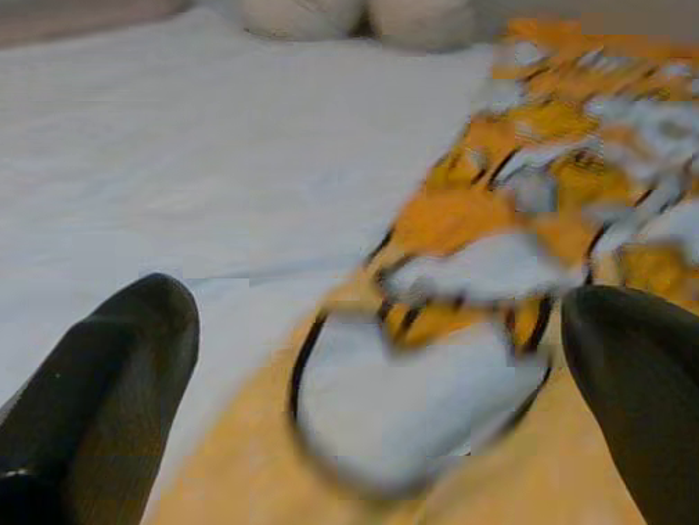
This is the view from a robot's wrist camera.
- What's the as-the-crow-flies distance from pixel column 566, row 46 to pixel column 235, row 276 (millimeters)?
- 813 millimetres.
- Not the pixel distance, the real one: how far is pixel column 234, row 402 from pixel column 314, row 215 (millimeters)?
- 217 millimetres.
- please estimate depth for pixel column 234, row 402
In millimeters, please.
- 301 millimetres.
- closer one? pixel column 235, row 276 / pixel column 314, row 215
- Pixel column 235, row 276.
- Depth to pixel column 112, row 194, please. In millimeters, please.
- 510 millimetres.
